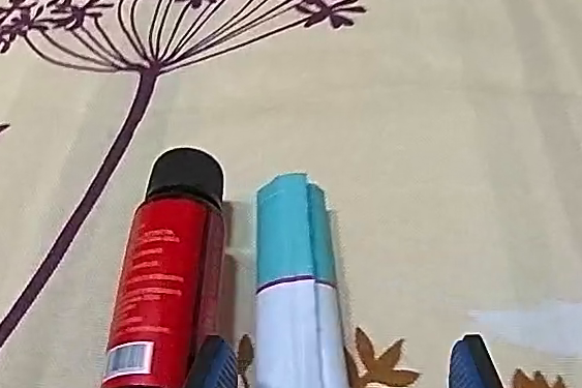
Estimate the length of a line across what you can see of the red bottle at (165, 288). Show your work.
Physical span ≈ 2.3 cm
Endpoints: (118, 280), (218, 299)
Span in pixels = √((218 - 118)² + (299 - 280)²) = 102 px
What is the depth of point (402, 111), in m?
0.201
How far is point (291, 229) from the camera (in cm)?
15.1
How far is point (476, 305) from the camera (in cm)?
15.2
